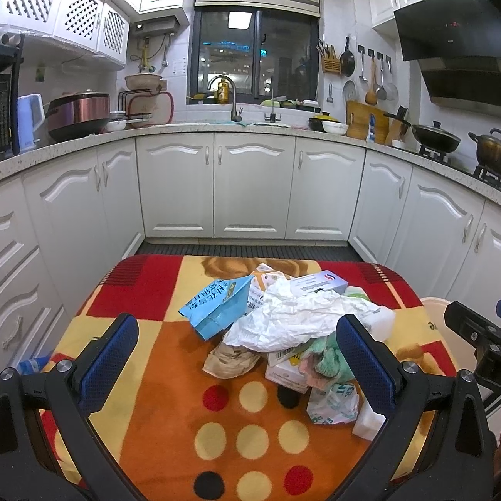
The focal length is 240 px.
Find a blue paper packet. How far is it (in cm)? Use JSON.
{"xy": [216, 315], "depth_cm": 21.4}
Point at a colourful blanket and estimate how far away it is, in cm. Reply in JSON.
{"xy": [187, 434], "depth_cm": 17.6}
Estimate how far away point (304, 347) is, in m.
0.22
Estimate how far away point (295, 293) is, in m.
0.28
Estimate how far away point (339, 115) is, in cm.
153.5
